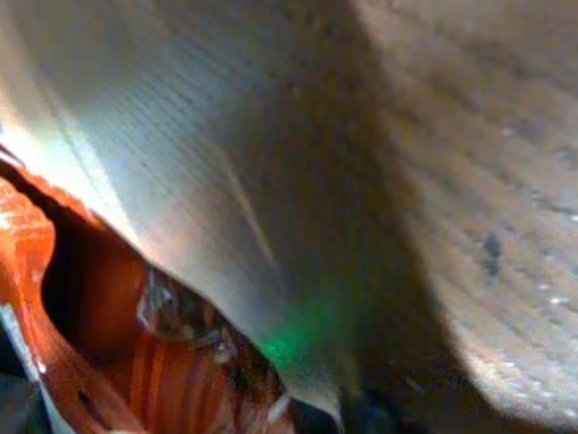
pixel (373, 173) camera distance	60 mm.
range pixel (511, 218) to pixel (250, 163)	41 mm.
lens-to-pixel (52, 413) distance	88 mm.
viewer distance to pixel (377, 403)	89 mm.
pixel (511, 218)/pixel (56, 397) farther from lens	Pixel (56, 397).
